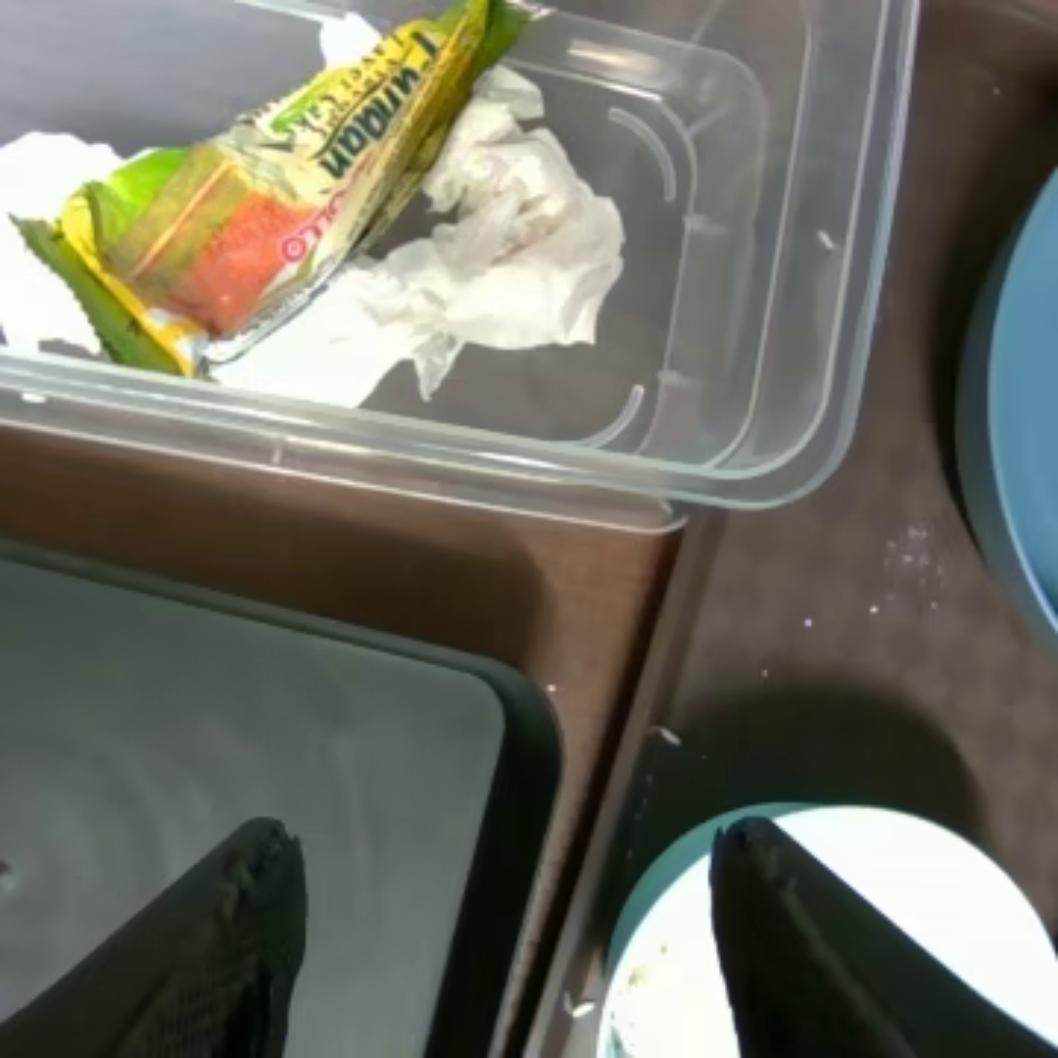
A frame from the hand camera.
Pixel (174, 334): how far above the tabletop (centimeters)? 6.4cm.
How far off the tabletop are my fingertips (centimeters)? 17.6cm.
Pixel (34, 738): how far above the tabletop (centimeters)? 0.0cm.
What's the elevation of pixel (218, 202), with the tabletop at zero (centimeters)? 4.6cm.
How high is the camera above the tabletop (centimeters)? 27.1cm.
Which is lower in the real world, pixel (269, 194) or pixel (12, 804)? Pixel (12, 804).
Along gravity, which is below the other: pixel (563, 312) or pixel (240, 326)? Pixel (563, 312).
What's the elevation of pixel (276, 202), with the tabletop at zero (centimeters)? 4.1cm.
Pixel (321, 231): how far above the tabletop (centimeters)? 4.3cm.
